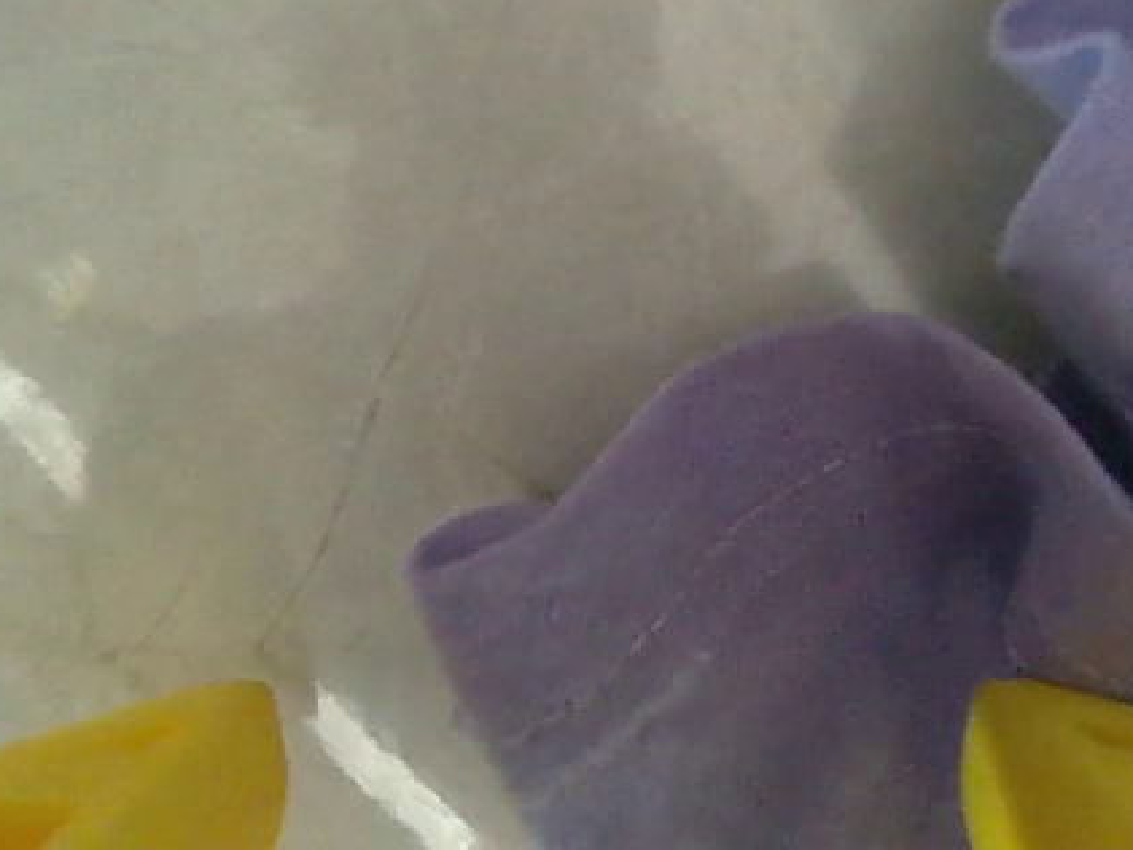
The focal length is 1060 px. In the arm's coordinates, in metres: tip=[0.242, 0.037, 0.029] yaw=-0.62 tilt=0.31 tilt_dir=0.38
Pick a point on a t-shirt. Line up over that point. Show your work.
T-shirt: at (792, 576)
Going straight down, the gripper lands at: (623, 736)
Error right in the image ~ 0.015 m
Error up in the image ~ 0.015 m
Image right, in the arm's axes = (cos(yaw), sin(yaw)) = (cos(-0.62), sin(-0.62)) = (0.814, -0.581)
Image up, in the arm's axes = (-sin(yaw), cos(yaw)) = (0.581, 0.814)
Move = error right * image right + error up * image up = 0.015 * (0.814, -0.581) + 0.015 * (0.581, 0.814) = (0.021, 0.003) m
Goal = tip + move = (0.242, 0.037) + (0.021, 0.003) = (0.263, 0.040) m
Distance to move = sqrt(0.021**2 + 0.003**2) = 0.021 m
Lined up to begin with (within 0.02 m)? 0.021 >= 0.02, so no
